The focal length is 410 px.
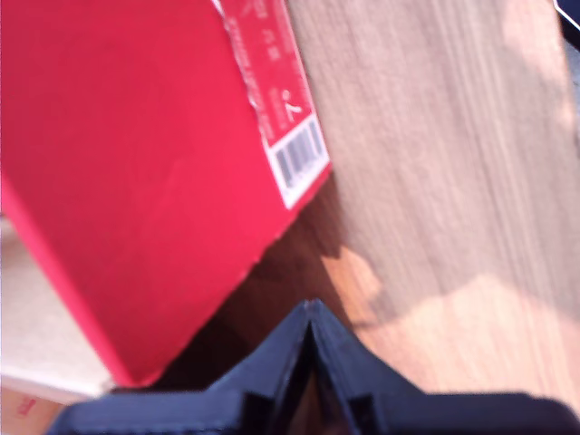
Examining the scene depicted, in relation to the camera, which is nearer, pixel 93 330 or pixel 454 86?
pixel 93 330

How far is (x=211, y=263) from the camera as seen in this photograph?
0.334ft

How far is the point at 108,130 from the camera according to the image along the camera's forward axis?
7.9cm

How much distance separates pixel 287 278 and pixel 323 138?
0.08m

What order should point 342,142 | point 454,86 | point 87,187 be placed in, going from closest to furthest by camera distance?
point 87,187
point 454,86
point 342,142

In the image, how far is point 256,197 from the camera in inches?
4.68

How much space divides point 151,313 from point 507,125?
118 mm

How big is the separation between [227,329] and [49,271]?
7.29 inches

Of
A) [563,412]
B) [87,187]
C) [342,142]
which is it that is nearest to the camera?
[563,412]

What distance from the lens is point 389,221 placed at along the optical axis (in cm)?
16.5

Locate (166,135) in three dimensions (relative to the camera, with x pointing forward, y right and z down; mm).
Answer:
(91, -30, -20)

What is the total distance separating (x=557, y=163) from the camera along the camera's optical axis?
0.428ft

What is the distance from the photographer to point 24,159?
0.07 meters

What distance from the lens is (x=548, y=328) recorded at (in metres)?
0.16

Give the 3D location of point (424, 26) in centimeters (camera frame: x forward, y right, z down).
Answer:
(12.8, 3.8, -6.2)

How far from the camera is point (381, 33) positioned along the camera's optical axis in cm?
13.4

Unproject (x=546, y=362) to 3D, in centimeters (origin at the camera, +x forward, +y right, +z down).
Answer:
(16.6, 9.9, 5.5)

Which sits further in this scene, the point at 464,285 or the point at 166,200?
the point at 464,285

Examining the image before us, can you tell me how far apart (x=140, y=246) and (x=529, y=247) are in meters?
0.13

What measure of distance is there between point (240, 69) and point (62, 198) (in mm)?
64

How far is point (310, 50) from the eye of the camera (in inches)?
5.74
